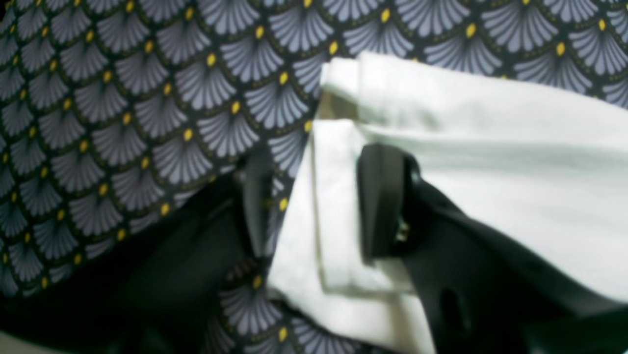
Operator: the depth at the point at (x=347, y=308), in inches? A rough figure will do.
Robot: 5in from the camera.
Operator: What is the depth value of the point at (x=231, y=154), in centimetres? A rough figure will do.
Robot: Maybe 13cm.
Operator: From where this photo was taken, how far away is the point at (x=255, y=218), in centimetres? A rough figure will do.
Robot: I'd estimate 9cm.
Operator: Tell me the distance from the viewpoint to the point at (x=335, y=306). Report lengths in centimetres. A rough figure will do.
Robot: That's 12cm.
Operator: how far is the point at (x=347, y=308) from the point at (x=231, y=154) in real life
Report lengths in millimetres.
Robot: Close to 90mm.
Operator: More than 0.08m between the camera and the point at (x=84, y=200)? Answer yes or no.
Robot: yes
